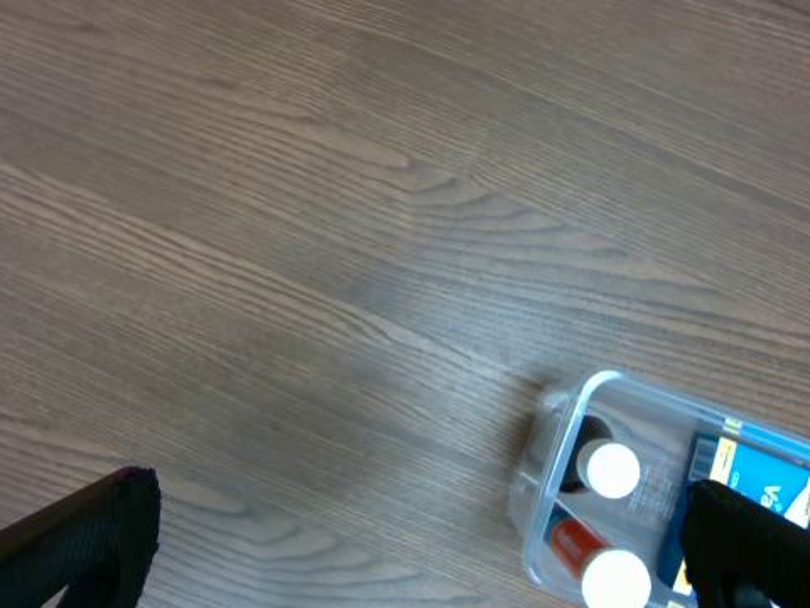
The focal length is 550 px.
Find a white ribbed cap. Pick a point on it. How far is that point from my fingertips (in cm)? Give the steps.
Where the fingertips would meet: at (413, 499), depth: about 9.5 cm
White ribbed cap: at (625, 576), depth: about 26.9 cm
Ahead = object depth - fingertip depth = 26.9 - 9.5 = 17.4 cm
Right of the fingertips: about 10.3 cm
Down from the fingertips: about 10.0 cm
Distance = sqrt(ahead^2 + right^2 + down^2) = sqrt(17.4^2 + 10.3^2 + 10.0^2) = 22.6 cm
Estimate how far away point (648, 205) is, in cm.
43.7
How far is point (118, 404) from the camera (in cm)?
38.9
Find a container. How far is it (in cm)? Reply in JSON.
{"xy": [680, 431], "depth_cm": 42.1}
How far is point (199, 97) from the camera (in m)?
0.416
